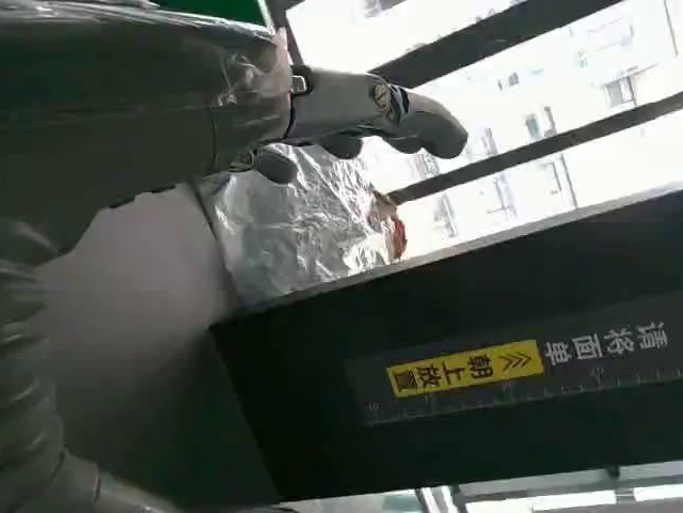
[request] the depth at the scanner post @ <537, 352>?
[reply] 10.4 in
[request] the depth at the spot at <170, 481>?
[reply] 10.3 in
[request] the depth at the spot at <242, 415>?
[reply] 13.4 in
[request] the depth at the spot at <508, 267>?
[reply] 10.3 in
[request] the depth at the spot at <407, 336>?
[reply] 11.4 in
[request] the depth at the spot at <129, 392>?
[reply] 10.0 in
